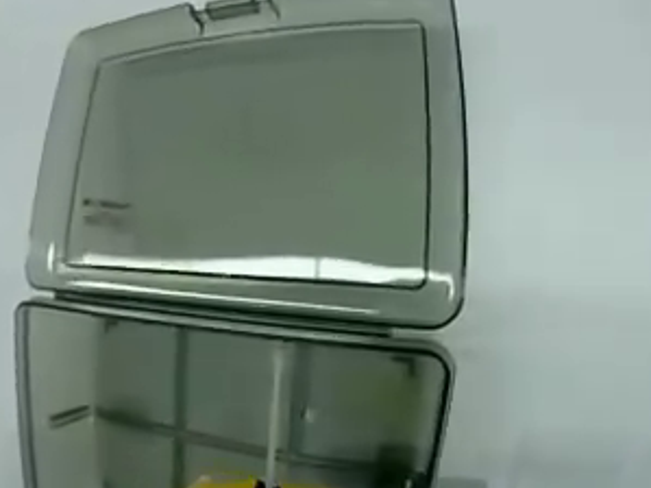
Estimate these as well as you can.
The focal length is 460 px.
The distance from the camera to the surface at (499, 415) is 155 mm.
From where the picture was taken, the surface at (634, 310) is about 145 mm away.
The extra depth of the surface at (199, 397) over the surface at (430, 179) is 41 mm.
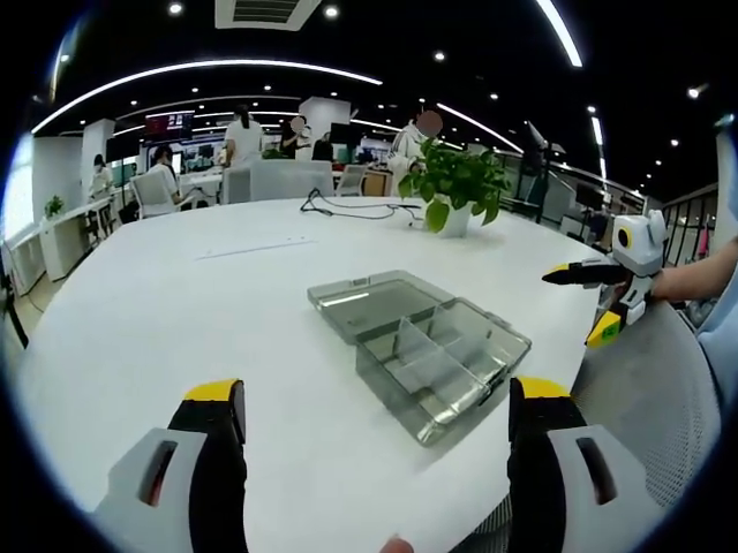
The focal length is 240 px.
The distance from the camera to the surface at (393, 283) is 363 mm.
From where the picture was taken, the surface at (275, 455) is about 137 mm away.
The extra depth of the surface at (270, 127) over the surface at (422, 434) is 4769 mm.
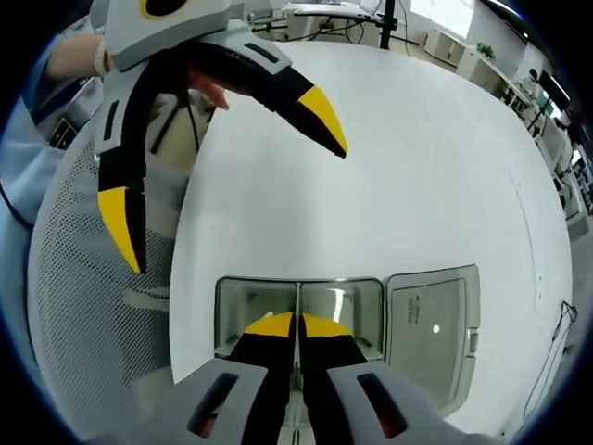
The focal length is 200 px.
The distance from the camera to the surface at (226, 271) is 174 mm.
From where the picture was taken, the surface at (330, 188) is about 198 mm away.
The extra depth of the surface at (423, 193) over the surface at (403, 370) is 82 mm.
